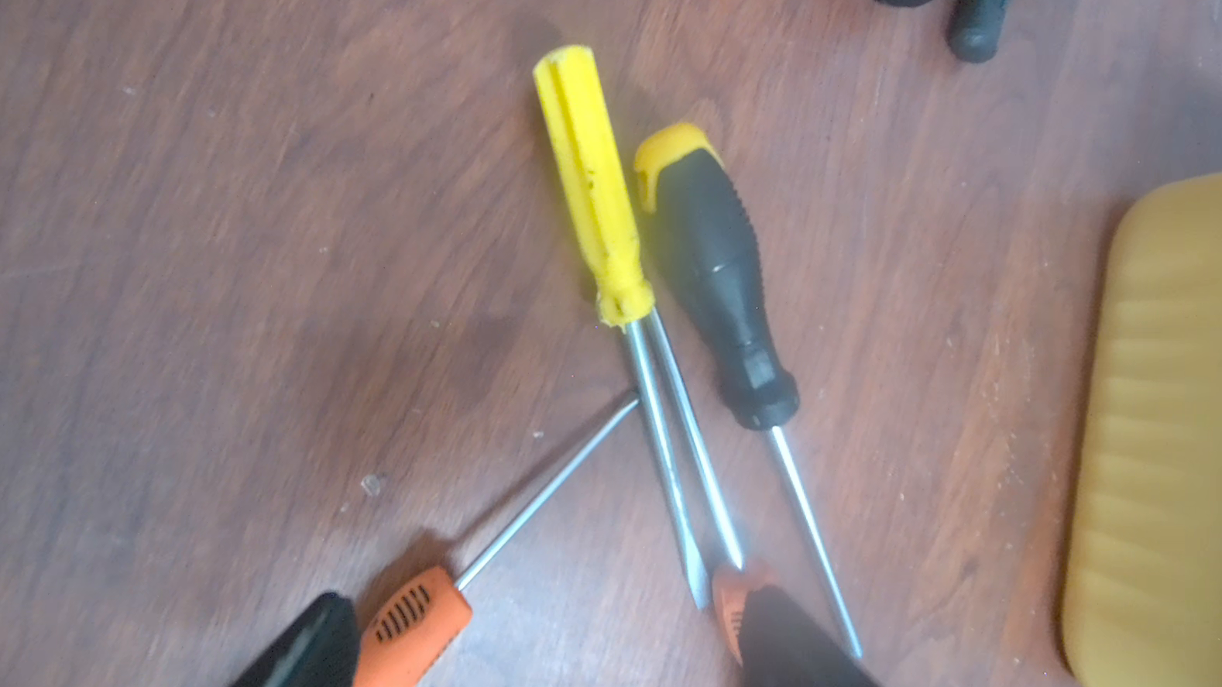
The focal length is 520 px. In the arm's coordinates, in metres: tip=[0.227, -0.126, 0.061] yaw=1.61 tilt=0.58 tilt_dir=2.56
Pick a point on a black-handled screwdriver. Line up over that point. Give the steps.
Black-handled screwdriver: pixel (701, 236)
Spot straight below the gripper: (487, 500)
Gap right in the picture: about 0.054 m
Gap up in the picture: about 0.068 m
Picture right, in the arm's axes = (cos(yaw), sin(yaw)) = (cos(1.61), sin(1.61)) = (-0.039, 0.999)
Picture up, in the arm's axes = (-sin(yaw), cos(yaw)) = (-0.999, -0.039)
Move = gap right * picture right + gap up * picture up = 0.054 * (-0.039, 0.999) + 0.068 * (-0.999, -0.039) = (-0.070, 0.051) m
Goal = tip + move = (0.227, -0.126) + (-0.070, 0.051) = (0.157, -0.075) m
Distance to move = sqrt((-0.070)^2 + 0.051^2) = 0.087 m
Lined up before moving (within 0.02 m)? 0.087 >= 0.02, so no
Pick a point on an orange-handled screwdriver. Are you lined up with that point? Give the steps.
Orange-handled screwdriver: pixel (423, 617)
Spot straight below the gripper: (487, 500)
Gap right in the picture: about -0.019 m
Gap up in the picture: about -0.019 m
Picture right, in the arm's axes = (cos(yaw), sin(yaw)) = (cos(1.61), sin(1.61)) = (-0.039, 0.999)
Picture up, in the arm's axes = (-sin(yaw), cos(yaw)) = (-0.999, -0.039)
Move = gap right * picture right + gap up * picture up = -0.019 * (-0.039, 0.999) + (-0.019) * (-0.999, -0.039) = (0.020, -0.018) m
Goal = tip + move = (0.227, -0.126) + (0.020, -0.018) = (0.247, -0.144) m
Distance to move = sqrt(0.020^2 + (-0.018)^2) = 0.027 m
Lined up (within 0.02 m)? 0.027 >= 0.02, so no
